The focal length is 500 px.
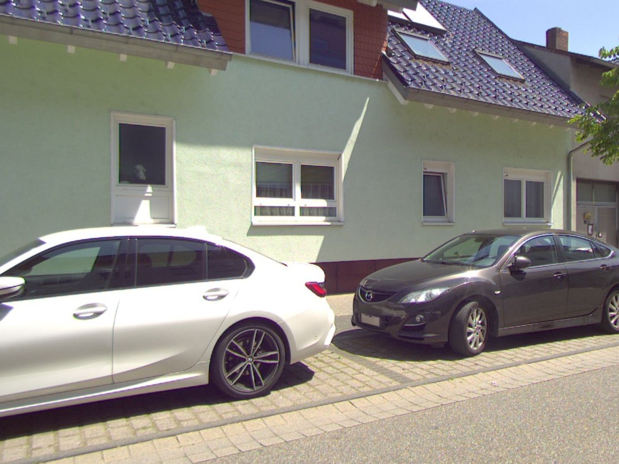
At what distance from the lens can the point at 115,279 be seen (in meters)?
4.03

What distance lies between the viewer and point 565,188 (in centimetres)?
1397

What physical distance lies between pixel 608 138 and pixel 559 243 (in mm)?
4361

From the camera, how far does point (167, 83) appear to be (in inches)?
344

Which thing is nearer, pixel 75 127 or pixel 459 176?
pixel 75 127

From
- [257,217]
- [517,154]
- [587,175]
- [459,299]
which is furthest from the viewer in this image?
[587,175]

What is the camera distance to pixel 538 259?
6735 mm

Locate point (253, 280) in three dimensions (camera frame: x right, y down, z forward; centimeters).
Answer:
(-49, 41, 451)

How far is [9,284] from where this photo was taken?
12.1ft

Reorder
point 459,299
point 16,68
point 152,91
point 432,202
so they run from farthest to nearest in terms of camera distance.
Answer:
point 432,202
point 152,91
point 16,68
point 459,299

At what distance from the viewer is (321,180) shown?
34.9 ft

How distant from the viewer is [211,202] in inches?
359

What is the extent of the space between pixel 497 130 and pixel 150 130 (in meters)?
8.53

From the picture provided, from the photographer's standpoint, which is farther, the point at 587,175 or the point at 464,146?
the point at 587,175

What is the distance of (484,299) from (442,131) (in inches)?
261

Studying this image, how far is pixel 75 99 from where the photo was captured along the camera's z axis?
8040 mm

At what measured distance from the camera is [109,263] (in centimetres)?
407

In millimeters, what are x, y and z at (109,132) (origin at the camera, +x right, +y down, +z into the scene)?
(-3258, -1567, 8424)

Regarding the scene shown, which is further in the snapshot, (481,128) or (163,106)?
(481,128)

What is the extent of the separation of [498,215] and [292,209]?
5.82 m

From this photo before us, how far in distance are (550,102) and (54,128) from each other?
11.2 meters

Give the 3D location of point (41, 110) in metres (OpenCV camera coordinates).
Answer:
(-4.05, -1.78, 7.85)

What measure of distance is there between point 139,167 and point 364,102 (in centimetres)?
475
